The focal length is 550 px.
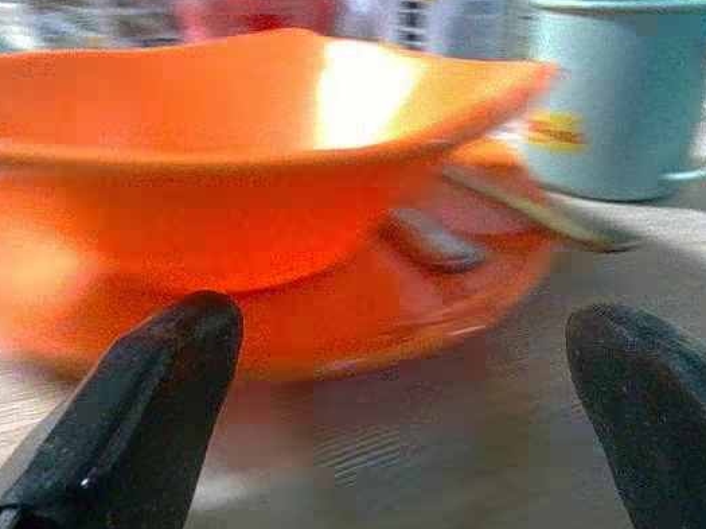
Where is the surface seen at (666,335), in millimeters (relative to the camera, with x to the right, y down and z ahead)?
(45, 10, 78)

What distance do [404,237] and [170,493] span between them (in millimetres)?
126

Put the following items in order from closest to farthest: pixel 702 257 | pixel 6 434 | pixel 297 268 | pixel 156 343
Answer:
pixel 156 343 < pixel 6 434 < pixel 297 268 < pixel 702 257

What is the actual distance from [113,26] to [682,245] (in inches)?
17.29

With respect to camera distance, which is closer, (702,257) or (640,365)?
(640,365)

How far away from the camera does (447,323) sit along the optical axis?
0.460ft

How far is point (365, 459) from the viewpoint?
121 mm

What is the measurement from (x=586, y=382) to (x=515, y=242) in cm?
8.9

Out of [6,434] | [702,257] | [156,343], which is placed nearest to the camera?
[156,343]

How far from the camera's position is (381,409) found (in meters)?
0.126

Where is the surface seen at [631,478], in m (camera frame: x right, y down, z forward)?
(0.042, 0.032, 0.081)

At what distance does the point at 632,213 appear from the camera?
231 millimetres

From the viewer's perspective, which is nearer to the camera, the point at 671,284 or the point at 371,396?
the point at 371,396

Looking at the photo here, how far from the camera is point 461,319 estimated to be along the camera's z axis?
0.145 metres

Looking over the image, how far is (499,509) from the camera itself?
122 millimetres

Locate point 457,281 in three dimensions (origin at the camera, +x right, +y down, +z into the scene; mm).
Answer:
(31, 5, 163)

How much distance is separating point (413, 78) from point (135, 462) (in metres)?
0.179

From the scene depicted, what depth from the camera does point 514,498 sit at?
12.4 cm

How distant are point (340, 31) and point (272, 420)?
35.2 cm

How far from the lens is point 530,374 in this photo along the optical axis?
137 mm

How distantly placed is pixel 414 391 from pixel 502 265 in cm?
5.7

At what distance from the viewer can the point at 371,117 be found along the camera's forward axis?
0.219m

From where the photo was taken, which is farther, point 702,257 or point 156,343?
point 702,257
